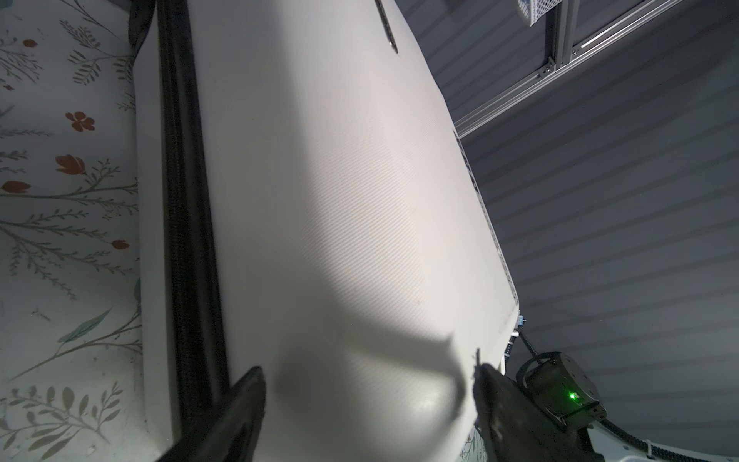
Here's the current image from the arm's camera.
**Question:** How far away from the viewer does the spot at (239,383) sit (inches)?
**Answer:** 3.2 in.

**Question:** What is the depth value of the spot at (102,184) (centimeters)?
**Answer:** 20.6 cm.

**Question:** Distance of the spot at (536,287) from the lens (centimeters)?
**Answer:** 68.7 cm.

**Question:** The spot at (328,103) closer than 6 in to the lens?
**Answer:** Yes.

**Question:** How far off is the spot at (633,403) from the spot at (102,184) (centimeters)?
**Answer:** 97.1 cm.

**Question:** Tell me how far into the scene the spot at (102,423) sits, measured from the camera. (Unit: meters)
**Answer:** 0.164 m.

